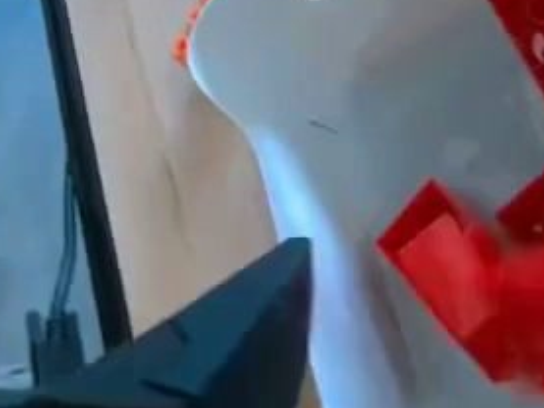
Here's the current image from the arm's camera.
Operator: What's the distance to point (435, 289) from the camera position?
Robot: Point (435, 289) has a depth from the camera of 19.3 centimetres.
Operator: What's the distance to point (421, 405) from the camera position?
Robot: Point (421, 405) has a depth from the camera of 23.3 centimetres.
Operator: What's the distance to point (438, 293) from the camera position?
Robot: Point (438, 293) has a depth from the camera of 19.2 centimetres.
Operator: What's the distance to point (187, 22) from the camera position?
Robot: Point (187, 22) has a depth from the camera of 35.7 centimetres.
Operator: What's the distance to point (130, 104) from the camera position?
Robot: Point (130, 104) has a depth from the camera of 37.6 centimetres.
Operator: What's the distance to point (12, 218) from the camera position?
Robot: Point (12, 218) has a depth from the camera of 179.4 centimetres.
